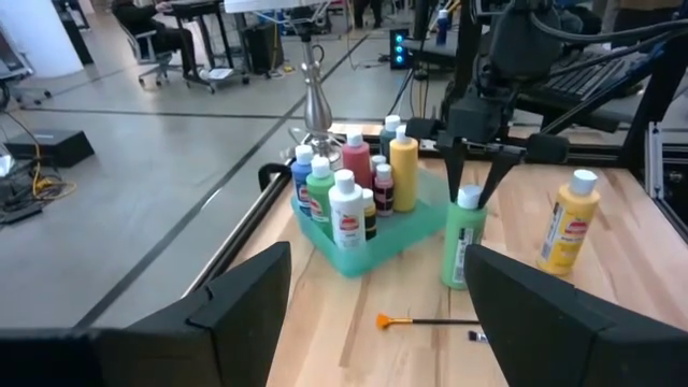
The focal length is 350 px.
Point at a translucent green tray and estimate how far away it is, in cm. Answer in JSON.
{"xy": [404, 229], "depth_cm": 50.4}
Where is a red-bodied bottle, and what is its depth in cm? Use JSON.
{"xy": [357, 148], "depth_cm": 56.5}
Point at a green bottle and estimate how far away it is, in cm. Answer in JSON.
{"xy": [467, 216], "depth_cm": 42.9}
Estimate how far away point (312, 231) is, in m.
0.527
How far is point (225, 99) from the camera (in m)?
3.101
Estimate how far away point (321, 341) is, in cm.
41.7
